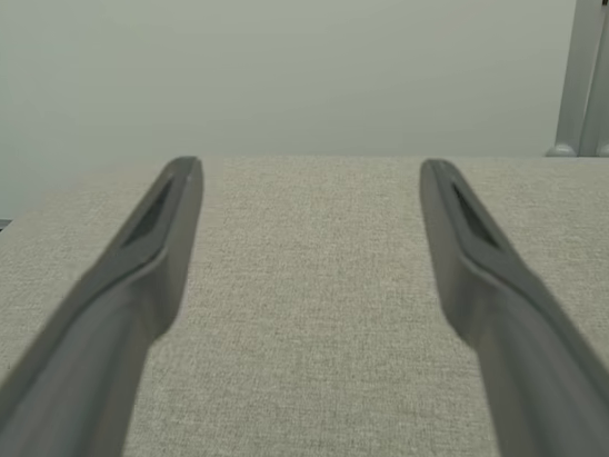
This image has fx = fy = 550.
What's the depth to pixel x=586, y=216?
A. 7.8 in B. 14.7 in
B
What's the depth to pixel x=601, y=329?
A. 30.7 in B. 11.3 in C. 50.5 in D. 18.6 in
B
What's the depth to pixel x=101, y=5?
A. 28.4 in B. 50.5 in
A
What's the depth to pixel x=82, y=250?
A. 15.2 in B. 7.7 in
A
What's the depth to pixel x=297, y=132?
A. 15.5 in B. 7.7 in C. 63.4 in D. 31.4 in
D
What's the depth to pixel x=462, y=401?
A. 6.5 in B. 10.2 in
B
